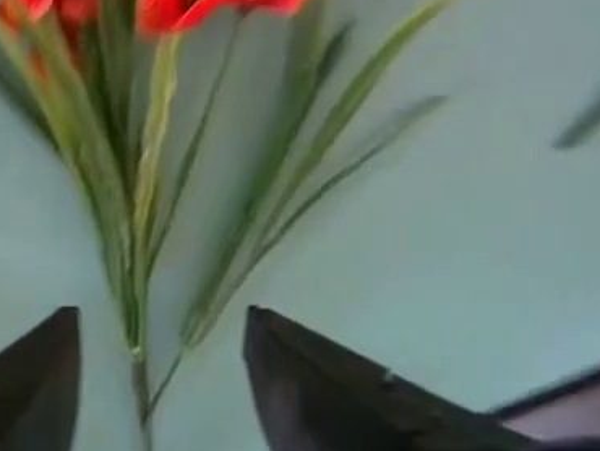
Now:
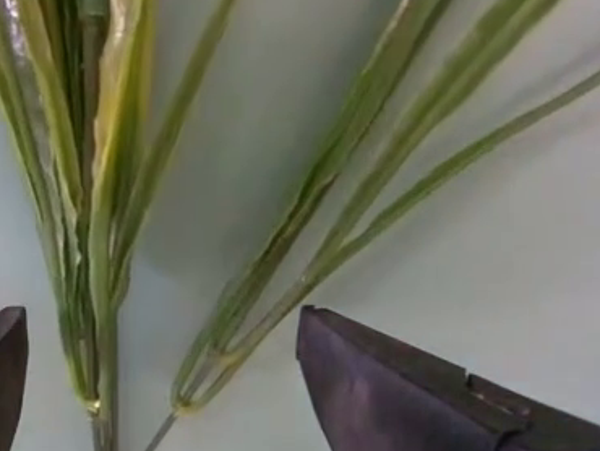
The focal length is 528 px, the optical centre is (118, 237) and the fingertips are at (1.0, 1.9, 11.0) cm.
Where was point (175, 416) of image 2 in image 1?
[182, 353]
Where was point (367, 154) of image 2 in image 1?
[271, 198]
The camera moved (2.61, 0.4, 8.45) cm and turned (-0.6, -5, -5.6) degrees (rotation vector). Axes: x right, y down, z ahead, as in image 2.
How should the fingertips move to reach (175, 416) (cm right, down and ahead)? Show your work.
Match in image 1: (182, 353)
Lens distortion: small
Corrected for the turn = (182, 353) rotated by (0.6, 5, 5.6) degrees = (218, 357)
Shift in y = 357 - 416 = -59 px
Pixels from centre = 357 - 237 = 120 px
Depth = (focal length × move down - pixels from centre × move ahead) / shift = (528 × 0.4 - 120 × 8.45) / (-59) = (211.2 - 1014) / (-59) = -802.8 / (-59) = 13.6 cm
Right of the camera = (x - centre x) × depth / focal length = (175 - 118) × 13.6 / 528 = 1.5 cm
Down from the camera = (y - centre y) × depth / focal length = (416 - 237) × 13.6 / 528 = 4.6 cm
From the fingertips = (right, down, depth) - fingertips = (1.5, 4.6, 13.6) - (1.0, 1.9, 11.0) = (0.5, 2.7, 2.6) cm
If I closed now, would that point be between the fingertips? no
